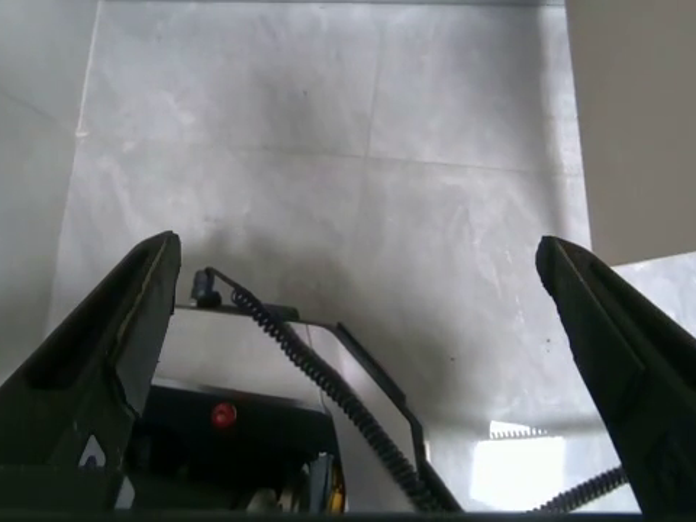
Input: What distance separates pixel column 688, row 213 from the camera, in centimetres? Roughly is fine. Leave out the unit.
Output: 39
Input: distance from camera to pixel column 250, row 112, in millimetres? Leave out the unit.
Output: 833
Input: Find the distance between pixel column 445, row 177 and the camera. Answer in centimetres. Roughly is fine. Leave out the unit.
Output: 78
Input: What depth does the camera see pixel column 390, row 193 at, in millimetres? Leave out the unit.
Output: 791
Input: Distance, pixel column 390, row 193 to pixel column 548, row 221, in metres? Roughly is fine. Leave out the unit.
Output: 0.25
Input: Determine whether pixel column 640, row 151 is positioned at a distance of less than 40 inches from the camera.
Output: Yes.
